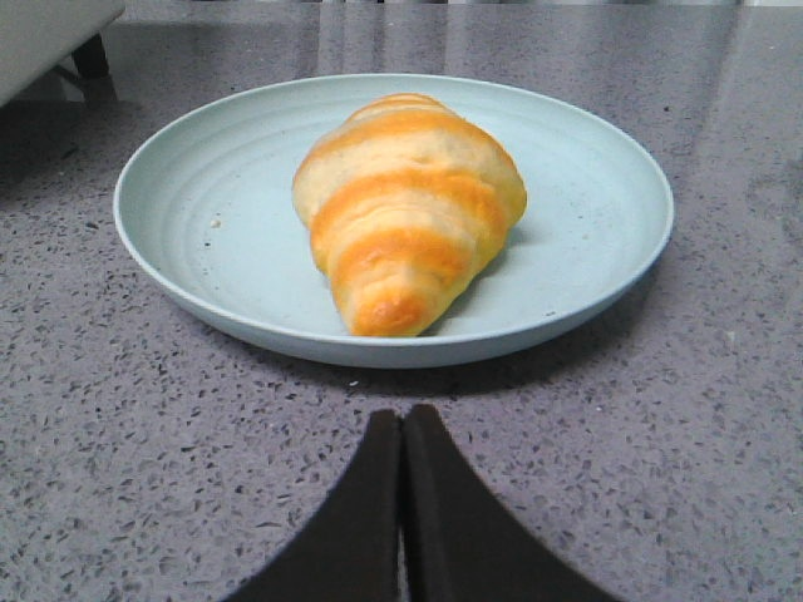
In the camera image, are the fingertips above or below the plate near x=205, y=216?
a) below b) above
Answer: a
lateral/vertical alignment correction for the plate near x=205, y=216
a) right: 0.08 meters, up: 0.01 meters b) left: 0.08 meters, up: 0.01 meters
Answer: b
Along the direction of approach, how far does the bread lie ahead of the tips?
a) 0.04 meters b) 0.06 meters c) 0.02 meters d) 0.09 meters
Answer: d
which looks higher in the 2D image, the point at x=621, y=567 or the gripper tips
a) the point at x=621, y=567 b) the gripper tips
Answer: b
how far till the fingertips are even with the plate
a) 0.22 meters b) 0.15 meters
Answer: b
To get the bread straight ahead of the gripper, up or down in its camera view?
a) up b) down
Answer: a
